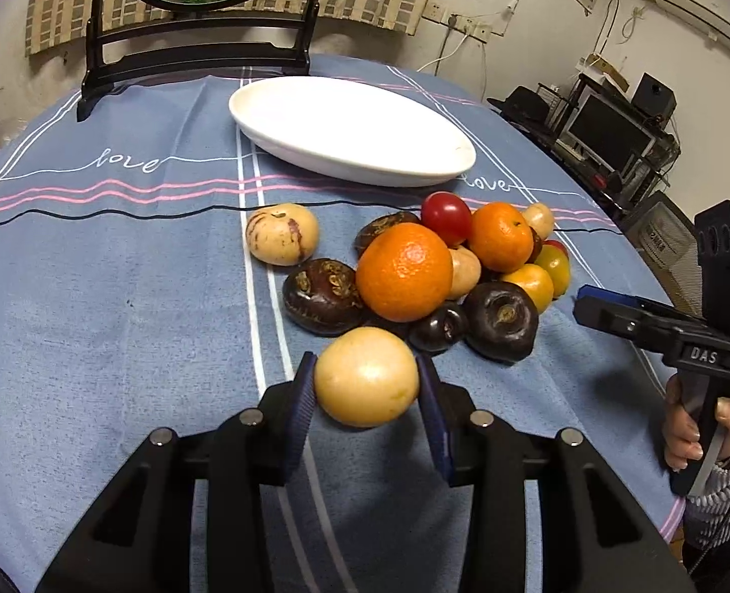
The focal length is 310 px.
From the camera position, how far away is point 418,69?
998mm

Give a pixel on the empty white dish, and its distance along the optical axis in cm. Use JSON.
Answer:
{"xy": [350, 130], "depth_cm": 29.9}

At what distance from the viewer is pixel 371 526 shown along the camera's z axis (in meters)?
0.100

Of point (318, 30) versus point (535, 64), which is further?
point (535, 64)

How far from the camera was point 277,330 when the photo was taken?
0.479 feet

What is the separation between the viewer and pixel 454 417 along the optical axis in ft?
0.272

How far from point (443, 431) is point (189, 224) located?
7.18 inches

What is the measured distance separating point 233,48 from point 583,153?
163.5 cm

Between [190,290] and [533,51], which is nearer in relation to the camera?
[190,290]

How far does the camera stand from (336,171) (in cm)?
20.6

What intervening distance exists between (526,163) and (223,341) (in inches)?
17.72

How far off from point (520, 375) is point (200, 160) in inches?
11.12

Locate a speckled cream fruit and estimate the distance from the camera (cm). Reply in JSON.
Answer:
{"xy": [282, 234], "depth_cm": 15.4}

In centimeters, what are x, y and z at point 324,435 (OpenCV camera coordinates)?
(-1.7, 5.9, 12.1)

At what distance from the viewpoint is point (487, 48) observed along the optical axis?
954 millimetres

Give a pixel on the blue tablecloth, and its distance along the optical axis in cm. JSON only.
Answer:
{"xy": [114, 324], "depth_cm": 11.8}

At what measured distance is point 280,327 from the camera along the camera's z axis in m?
0.148

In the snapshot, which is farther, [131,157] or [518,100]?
[518,100]

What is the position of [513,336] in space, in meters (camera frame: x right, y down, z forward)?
(0.081, 0.023, 0.154)

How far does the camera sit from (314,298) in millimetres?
141
